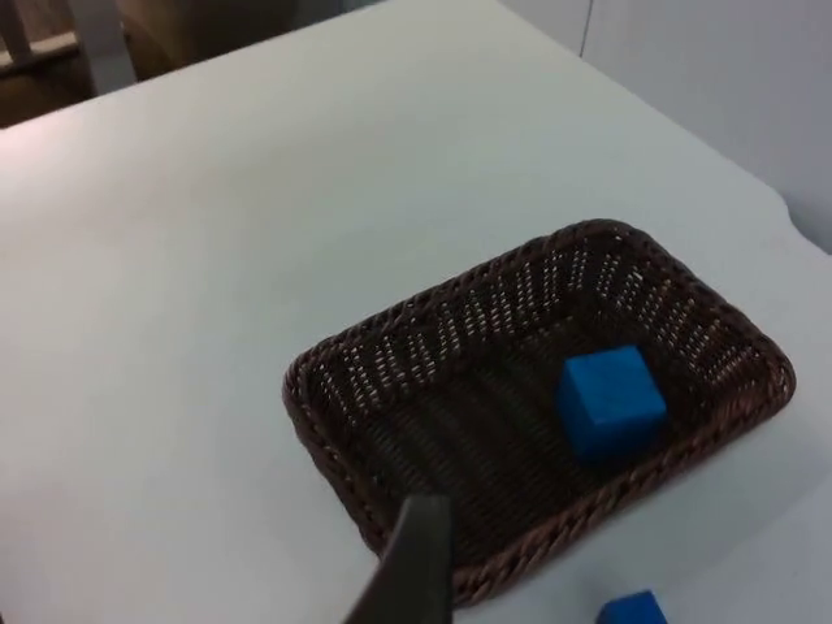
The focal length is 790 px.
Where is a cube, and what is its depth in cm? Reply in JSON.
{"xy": [610, 399], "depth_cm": 48.9}
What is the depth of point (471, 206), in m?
0.70
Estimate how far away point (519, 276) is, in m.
0.56
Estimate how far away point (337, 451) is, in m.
0.46
